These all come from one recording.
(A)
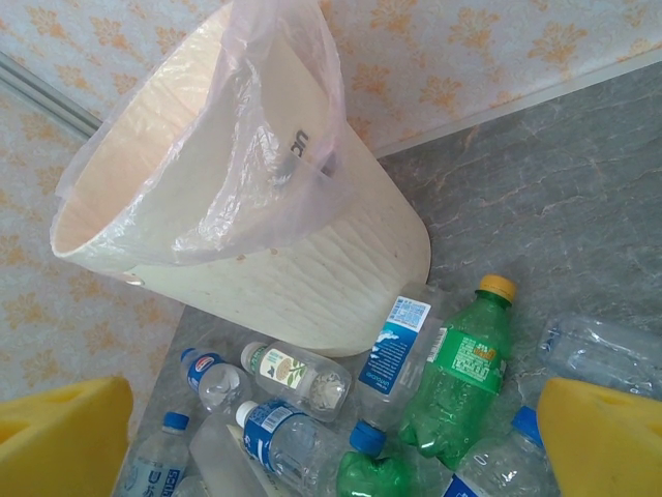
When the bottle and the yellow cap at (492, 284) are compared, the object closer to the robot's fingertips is the bottle.
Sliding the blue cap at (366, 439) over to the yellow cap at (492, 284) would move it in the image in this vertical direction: up.
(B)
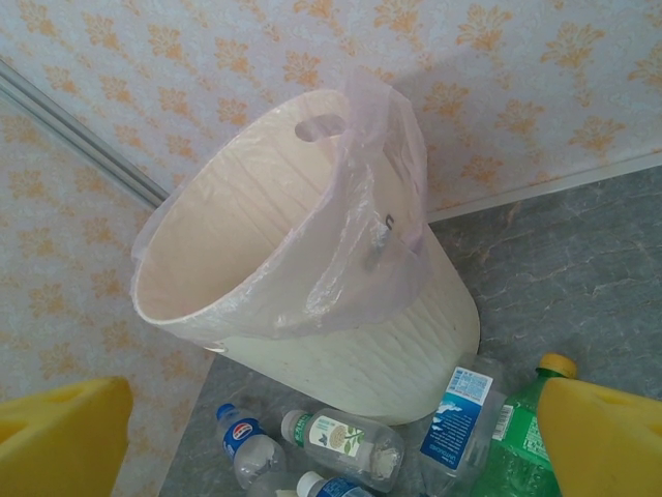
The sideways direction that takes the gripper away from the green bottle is left.
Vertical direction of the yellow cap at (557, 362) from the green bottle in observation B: up
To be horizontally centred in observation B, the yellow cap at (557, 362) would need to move left.
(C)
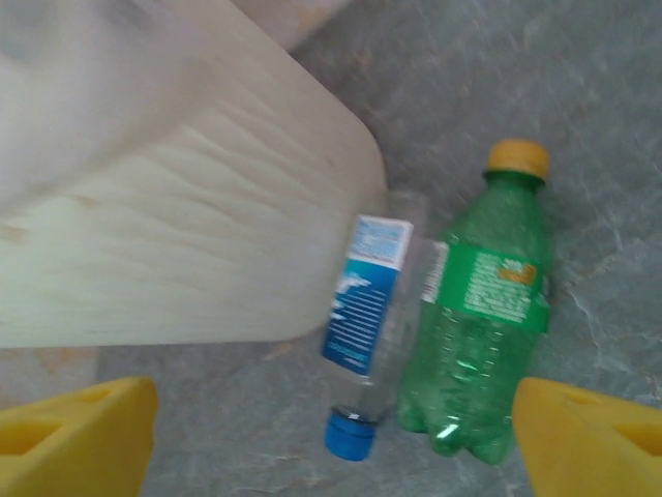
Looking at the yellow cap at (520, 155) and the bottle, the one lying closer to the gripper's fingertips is the bottle.
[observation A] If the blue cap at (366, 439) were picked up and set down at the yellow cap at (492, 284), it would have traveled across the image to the right.
